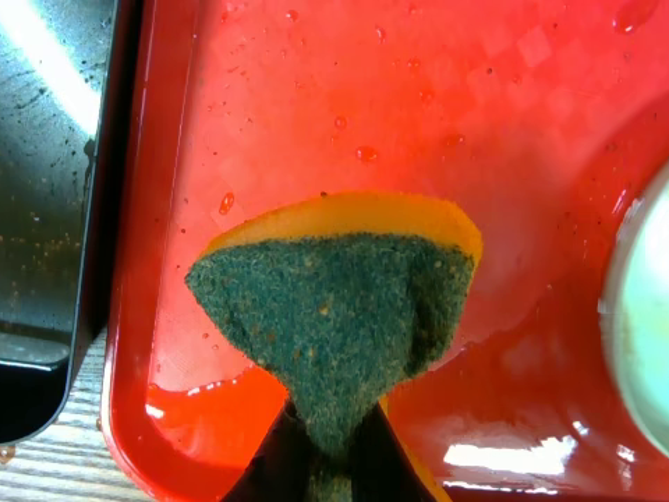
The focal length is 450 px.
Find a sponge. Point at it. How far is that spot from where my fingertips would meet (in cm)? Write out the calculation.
Where the fingertips would meet: at (329, 412), depth ~ 9.5 cm
Sponge: at (328, 285), depth ~ 7.6 cm
Ahead = object depth - fingertip depth = 7.6 - 9.5 = -1.9 cm
Right of the fingertips ~ 0.0 cm
Down from the fingertips ~ -2.8 cm
Distance = sqrt(ahead**2 + right**2 + down**2) = sqrt((-1.9)**2 + 0.0**2 + (-2.8)**2) = 3.4 cm
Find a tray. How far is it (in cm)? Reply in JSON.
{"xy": [510, 106], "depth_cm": 18.1}
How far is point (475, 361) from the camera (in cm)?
20.4
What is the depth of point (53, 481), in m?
0.191
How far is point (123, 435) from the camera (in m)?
0.181
